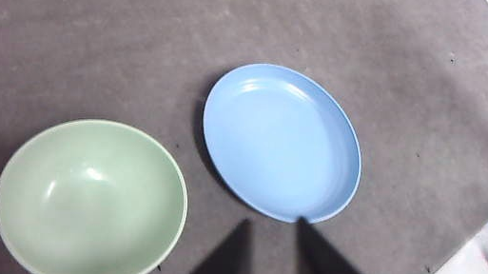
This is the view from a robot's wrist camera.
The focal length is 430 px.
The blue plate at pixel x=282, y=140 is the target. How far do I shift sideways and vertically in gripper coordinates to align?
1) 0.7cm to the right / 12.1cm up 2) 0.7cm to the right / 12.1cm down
2
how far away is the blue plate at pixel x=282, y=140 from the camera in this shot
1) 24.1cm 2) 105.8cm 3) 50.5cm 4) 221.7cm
3
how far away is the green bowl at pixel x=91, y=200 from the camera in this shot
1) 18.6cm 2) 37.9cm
2
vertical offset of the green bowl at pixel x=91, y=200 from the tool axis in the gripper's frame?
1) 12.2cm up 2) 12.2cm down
2
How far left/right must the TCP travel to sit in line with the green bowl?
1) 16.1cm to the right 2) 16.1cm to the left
2
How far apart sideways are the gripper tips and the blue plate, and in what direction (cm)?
0.7cm to the right.
